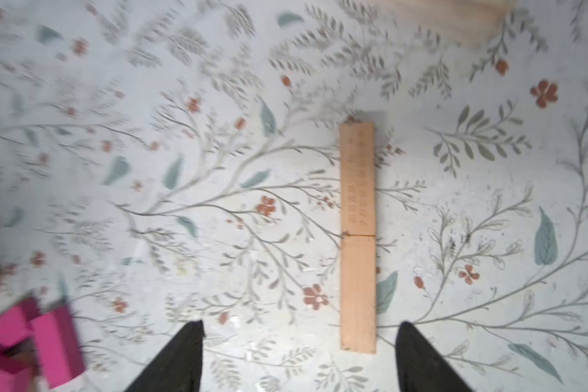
Q: the depth at the plain tan block at (357, 270) in centimetres?
A: about 20.1 cm
Q: how wide the plain tan block at (357, 270) is in centimetres?
A: about 2.4 cm
